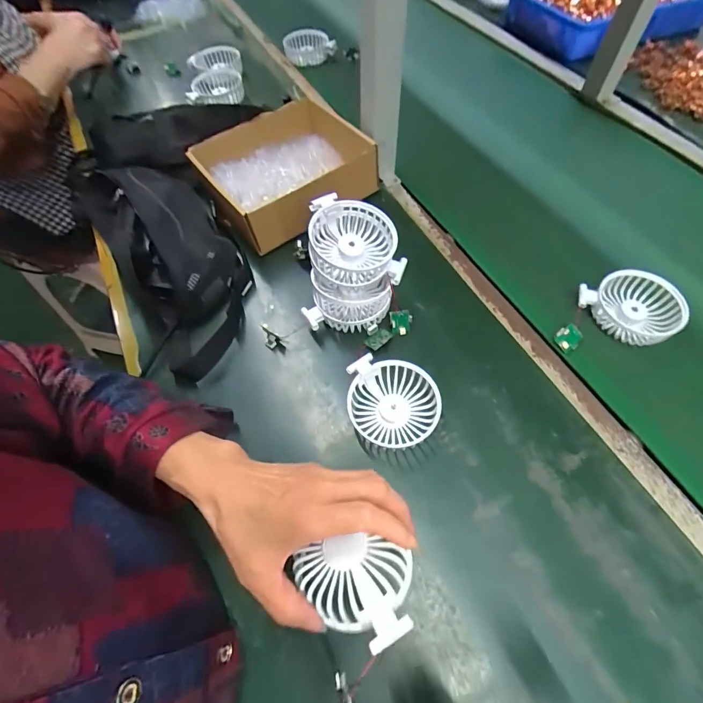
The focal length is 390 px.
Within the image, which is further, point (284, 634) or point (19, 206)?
point (19, 206)

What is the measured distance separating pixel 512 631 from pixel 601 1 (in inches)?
39.03

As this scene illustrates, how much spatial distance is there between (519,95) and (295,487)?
0.861 metres

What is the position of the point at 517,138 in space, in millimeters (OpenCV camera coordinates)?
(367, -473, 856)

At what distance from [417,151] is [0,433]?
0.959m

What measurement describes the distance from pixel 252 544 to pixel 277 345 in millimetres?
236

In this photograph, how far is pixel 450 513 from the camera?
0.355 metres

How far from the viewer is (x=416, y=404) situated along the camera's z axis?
401mm

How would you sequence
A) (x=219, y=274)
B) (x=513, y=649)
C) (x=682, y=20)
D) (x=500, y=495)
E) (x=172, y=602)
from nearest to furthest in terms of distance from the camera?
(x=172, y=602)
(x=513, y=649)
(x=500, y=495)
(x=219, y=274)
(x=682, y=20)

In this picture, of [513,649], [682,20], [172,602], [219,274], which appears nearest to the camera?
[172,602]

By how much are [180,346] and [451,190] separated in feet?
2.846

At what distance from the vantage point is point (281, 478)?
29.1 cm

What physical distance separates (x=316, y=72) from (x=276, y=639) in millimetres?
917

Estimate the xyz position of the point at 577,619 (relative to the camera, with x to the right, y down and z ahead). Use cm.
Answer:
(17.9, 21.2, 30.6)

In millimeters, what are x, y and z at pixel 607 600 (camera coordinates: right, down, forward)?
(206, 200, 310)

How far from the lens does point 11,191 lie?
731 millimetres

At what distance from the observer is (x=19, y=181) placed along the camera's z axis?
2.356ft

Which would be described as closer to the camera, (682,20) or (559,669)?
(559,669)

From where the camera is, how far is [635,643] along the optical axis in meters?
0.295

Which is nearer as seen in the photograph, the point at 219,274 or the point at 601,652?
the point at 601,652

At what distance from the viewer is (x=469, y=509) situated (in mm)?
355

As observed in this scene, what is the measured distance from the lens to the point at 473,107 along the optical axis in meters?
0.787

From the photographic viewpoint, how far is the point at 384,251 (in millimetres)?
408
